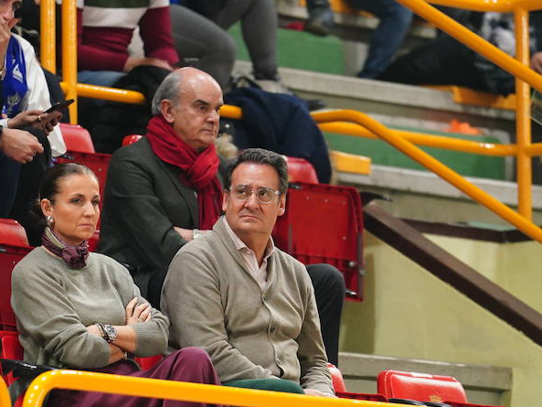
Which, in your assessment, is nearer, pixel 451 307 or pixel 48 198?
pixel 48 198

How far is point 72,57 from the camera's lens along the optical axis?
16.3 meters

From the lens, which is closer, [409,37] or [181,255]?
[181,255]

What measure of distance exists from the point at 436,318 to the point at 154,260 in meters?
3.30

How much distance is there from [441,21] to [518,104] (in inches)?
82.5

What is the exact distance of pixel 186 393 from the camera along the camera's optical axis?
994 cm

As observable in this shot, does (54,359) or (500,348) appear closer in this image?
(54,359)

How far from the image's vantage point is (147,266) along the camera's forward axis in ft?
45.7

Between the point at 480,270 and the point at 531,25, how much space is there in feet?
12.7

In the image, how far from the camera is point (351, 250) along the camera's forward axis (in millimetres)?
16516

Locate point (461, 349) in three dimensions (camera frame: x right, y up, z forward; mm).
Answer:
(785, -604, 16871)

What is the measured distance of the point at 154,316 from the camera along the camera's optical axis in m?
12.4

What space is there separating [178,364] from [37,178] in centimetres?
359

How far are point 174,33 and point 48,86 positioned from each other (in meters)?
2.74

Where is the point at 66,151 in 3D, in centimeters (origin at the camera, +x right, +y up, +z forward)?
(-78, 20, 1557)

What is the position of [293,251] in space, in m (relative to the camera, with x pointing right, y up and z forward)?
(0.09, -0.19, 16.19)

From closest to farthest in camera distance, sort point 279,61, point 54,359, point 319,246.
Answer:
point 54,359, point 319,246, point 279,61

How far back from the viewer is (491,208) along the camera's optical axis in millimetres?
17395

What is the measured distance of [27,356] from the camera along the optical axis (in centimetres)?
1205

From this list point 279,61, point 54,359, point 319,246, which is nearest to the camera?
point 54,359

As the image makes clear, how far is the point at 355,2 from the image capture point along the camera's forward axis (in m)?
22.0

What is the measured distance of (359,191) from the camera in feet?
58.5

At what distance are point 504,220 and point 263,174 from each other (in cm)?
557
